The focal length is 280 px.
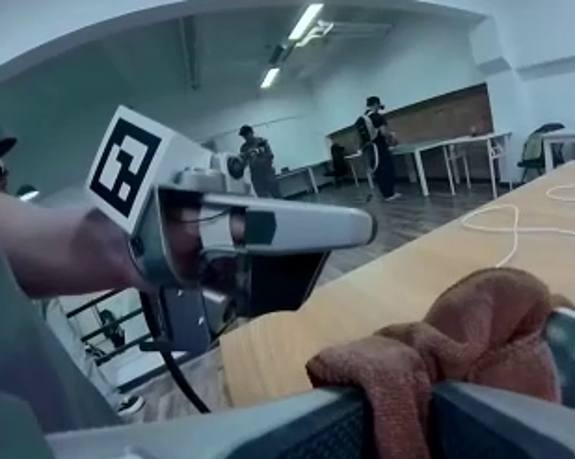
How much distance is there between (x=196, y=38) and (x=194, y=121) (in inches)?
75.64

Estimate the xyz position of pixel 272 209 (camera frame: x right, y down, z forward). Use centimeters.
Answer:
(-0.8, -1.1, 16.5)

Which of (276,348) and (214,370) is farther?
(214,370)

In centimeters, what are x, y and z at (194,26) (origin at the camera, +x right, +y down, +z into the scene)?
(-156.5, -284.9, 387.1)

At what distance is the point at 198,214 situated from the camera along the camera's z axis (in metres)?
0.18

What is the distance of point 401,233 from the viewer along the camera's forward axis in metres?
2.60

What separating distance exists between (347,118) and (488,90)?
3.11 meters

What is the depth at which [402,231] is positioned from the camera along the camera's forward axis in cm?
263.2

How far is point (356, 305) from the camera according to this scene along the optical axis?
14.49 inches

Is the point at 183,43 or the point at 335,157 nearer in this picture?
the point at 183,43

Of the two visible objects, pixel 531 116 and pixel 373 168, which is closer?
pixel 531 116

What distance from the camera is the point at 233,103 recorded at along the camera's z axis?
19.524 ft

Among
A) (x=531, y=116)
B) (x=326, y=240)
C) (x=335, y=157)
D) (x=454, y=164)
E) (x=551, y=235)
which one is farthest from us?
(x=335, y=157)

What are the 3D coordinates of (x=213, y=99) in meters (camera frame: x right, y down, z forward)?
(-1.649, -2.614, 5.907)

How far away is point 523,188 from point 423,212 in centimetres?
256.4

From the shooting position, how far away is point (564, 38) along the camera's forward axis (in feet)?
4.90

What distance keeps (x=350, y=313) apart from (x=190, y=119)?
20.922 feet

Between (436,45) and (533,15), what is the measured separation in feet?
4.80

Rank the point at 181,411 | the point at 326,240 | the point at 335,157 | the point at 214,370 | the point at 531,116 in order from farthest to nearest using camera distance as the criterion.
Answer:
the point at 335,157 > the point at 531,116 > the point at 214,370 > the point at 181,411 > the point at 326,240

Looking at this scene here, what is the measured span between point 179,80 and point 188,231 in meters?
6.67

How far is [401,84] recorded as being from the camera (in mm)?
3998

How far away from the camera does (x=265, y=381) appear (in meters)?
0.30

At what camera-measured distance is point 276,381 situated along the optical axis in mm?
290
